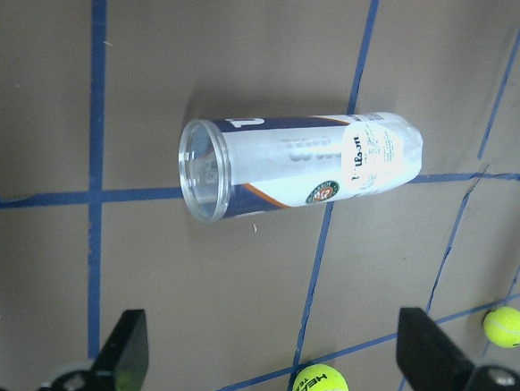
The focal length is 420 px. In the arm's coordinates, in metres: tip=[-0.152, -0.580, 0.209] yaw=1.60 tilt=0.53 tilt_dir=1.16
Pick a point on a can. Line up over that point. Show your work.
Can: pixel (297, 165)
Going straight down, the gripper lands at: (138, 170)
Gap right in the picture ~ 0.102 m
Gap up in the picture ~ 0.006 m
Picture right, in the arm's axes = (cos(yaw), sin(yaw)) = (cos(1.60), sin(1.60)) = (-0.029, 1.000)
Picture up, in the arm's axes = (-sin(yaw), cos(yaw)) = (-1.000, -0.029)
Move = gap right * picture right + gap up * picture up = 0.102 * (-0.029, 1.000) + 0.006 * (-1.000, -0.029) = (-0.009, 0.102) m
Target = tip + move = (-0.152, -0.580) + (-0.009, 0.102) = (-0.161, -0.478) m
Distance to move = sqrt((-0.009)**2 + 0.102**2) = 0.102 m
Lined up to begin with (within 0.02 m)? 0.102 >= 0.02, so no
